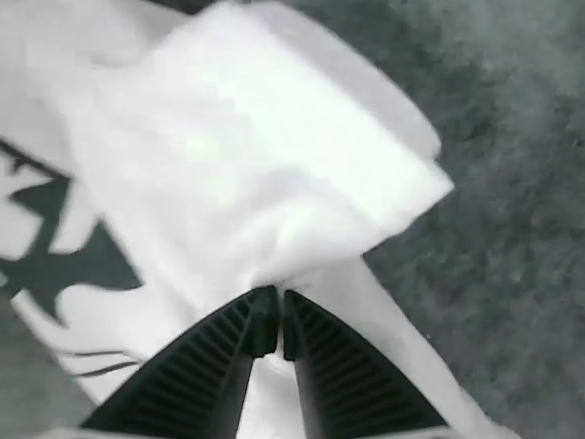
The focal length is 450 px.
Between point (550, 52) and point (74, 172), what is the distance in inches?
5.39

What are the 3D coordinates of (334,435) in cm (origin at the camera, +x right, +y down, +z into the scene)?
(0.8, 3.9, 8.0)

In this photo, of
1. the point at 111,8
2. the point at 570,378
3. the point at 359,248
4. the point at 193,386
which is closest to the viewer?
the point at 193,386

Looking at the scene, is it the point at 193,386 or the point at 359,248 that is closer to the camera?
the point at 193,386

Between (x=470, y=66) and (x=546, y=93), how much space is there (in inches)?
0.86

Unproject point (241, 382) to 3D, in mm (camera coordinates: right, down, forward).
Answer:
(-12, 39, 107)

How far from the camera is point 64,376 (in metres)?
0.19

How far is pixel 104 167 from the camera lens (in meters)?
0.14

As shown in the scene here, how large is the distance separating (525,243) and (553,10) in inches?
2.63

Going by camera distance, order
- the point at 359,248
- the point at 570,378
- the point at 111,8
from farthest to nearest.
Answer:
1. the point at 570,378
2. the point at 359,248
3. the point at 111,8

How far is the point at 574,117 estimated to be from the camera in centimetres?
11.9

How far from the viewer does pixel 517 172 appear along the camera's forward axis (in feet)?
0.42

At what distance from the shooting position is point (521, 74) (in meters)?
0.12

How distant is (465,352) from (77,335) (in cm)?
14.5

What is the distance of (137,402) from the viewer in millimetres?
86

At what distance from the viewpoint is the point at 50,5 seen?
11.8 centimetres

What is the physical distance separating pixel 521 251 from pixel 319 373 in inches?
3.24

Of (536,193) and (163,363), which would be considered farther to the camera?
(536,193)

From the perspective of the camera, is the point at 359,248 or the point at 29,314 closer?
the point at 359,248

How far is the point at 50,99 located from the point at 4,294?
8.0cm

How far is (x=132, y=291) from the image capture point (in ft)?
0.52

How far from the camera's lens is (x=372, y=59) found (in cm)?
11.7

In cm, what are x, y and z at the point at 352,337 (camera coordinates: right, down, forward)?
(1.5, 2.9, 10.9)
